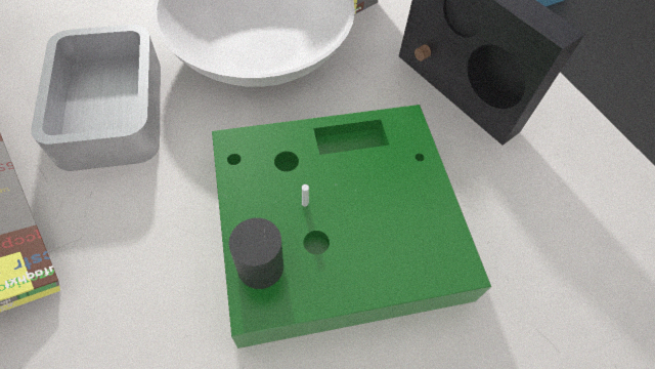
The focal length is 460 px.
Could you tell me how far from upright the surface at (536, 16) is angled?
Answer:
About 90 deg.
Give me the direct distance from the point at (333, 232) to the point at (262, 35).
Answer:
About 20 cm.
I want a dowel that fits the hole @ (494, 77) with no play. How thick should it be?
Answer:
About 5 cm.
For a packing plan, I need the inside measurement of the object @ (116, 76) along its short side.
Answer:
About 6 cm.
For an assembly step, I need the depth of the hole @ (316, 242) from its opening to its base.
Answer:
About 1 cm.
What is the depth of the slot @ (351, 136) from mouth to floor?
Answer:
About 1 cm.
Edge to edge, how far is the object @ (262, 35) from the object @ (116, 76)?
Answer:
About 1 cm.
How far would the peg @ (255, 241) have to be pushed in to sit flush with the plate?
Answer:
About 3 cm.
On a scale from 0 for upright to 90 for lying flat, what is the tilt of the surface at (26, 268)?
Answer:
About 70 deg.
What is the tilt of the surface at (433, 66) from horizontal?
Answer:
About 90 deg.
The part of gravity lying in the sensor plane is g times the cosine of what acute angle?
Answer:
About 59 deg.
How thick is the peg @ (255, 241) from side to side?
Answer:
About 3 cm.
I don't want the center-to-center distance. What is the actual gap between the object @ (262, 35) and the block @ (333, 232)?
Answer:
About 3 cm.
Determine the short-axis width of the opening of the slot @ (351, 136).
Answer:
About 2 cm.
